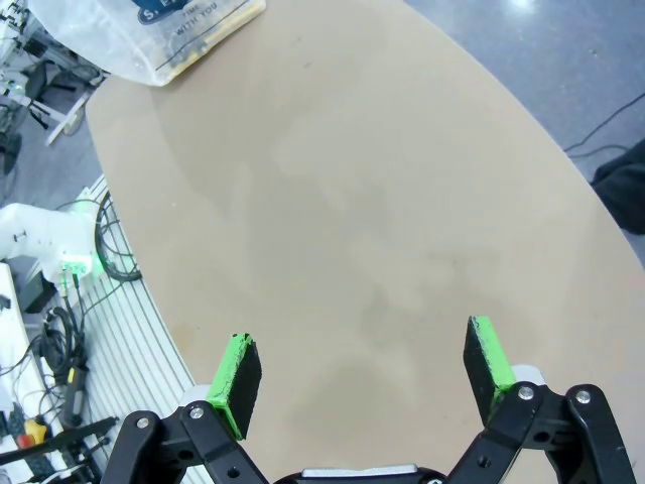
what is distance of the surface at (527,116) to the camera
Maybe 42.2 cm.
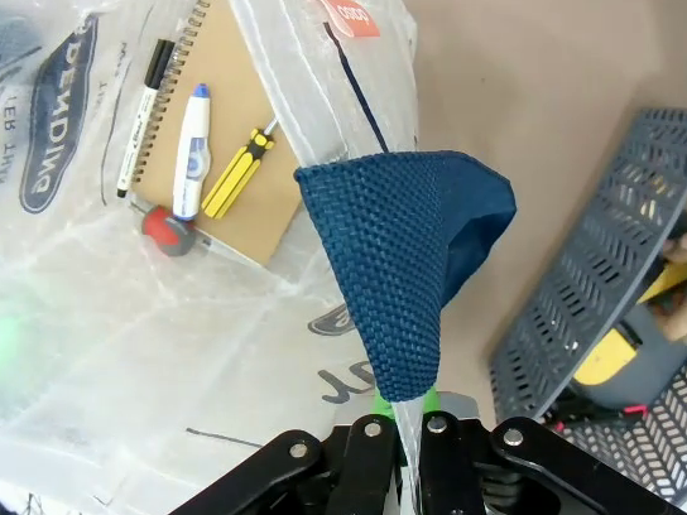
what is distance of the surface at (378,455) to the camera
Maybe 9.5 cm.
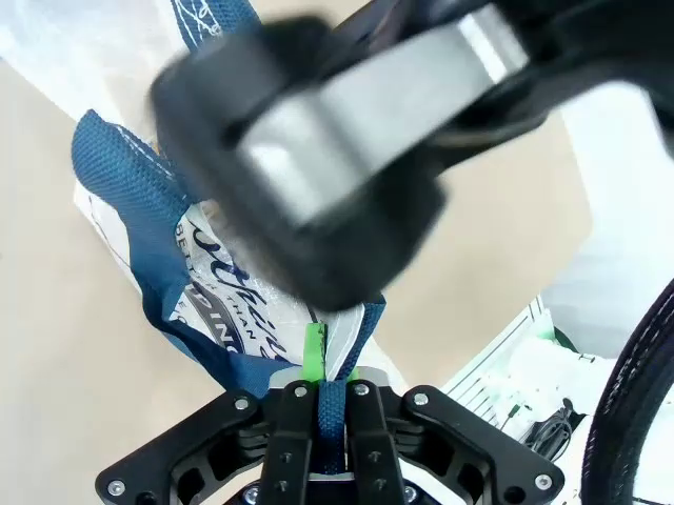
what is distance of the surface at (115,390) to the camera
Maybe 31.8 cm.
